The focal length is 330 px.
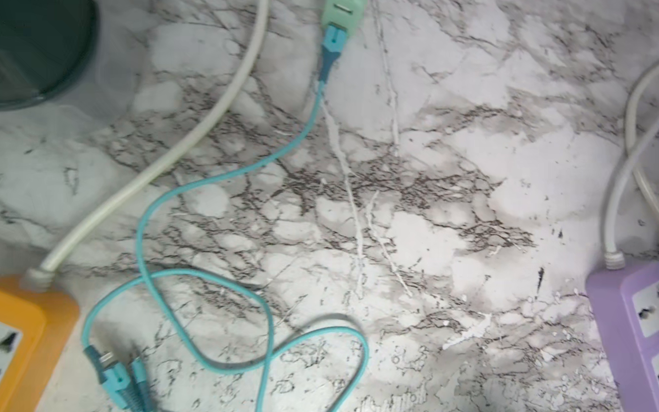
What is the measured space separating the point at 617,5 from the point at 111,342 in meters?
0.47

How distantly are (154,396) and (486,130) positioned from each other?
0.30m

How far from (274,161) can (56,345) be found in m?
0.17

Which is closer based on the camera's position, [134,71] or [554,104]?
[134,71]

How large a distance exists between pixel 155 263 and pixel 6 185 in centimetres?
9.4

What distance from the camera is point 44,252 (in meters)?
0.21

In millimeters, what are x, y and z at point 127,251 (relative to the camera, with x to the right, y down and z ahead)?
(-128, 28, 216)

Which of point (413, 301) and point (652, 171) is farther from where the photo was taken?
point (652, 171)

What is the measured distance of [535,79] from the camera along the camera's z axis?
276mm

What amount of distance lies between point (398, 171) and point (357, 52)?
0.09 metres

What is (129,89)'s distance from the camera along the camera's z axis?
222 mm

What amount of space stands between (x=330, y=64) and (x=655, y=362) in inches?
12.49

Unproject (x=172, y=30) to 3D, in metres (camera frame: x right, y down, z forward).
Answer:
(-0.103, -0.106, 0.235)

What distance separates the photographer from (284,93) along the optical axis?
0.24m

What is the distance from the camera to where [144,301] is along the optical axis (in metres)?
0.21

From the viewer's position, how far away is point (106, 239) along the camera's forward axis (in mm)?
215

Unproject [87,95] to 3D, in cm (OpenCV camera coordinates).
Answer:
(-12.8, -5.4, 18.9)

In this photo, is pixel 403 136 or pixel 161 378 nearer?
pixel 161 378

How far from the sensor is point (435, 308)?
24.2 centimetres

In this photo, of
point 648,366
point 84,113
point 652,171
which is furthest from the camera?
point 652,171

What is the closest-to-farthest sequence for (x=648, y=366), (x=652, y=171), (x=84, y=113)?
(x=84, y=113), (x=648, y=366), (x=652, y=171)

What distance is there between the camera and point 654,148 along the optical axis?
290mm

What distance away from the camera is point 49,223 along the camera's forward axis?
8.30 inches
